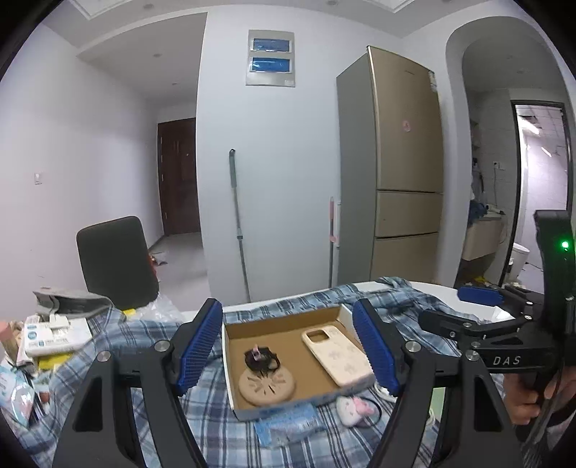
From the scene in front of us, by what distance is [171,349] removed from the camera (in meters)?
0.064

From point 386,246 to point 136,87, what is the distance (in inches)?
136.51

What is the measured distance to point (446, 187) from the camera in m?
1.279

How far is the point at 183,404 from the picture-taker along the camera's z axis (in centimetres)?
23.1

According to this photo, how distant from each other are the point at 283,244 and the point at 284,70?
4.017 feet

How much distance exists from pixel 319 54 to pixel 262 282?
1735 millimetres

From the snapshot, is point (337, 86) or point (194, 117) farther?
point (194, 117)

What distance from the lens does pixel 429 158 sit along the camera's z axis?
3.309 ft

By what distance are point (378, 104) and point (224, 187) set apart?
1.013 meters

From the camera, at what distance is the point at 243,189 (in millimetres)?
1350

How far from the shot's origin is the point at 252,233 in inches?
56.68

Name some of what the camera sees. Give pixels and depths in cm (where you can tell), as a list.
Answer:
- black chair [115, 259]: 76.2 cm
- blue packet [288, 427]: 19.2 cm
- shallow cardboard box [284, 324]: 40.2 cm
- pink-white plush hair tie [355, 407]
- cream phone case [337, 356]: 31.4 cm
- gold fridge [396, 180]: 101.0 cm

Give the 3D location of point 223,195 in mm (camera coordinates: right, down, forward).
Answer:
(-408, -298, 1331)

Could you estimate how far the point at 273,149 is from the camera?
131.5 cm

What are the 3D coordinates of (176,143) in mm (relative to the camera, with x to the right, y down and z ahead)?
(-2008, -1792, 3330)

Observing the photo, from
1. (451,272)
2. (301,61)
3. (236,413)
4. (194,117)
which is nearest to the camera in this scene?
(236,413)

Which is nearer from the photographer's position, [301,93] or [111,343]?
[111,343]

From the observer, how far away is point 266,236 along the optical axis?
1.466 m
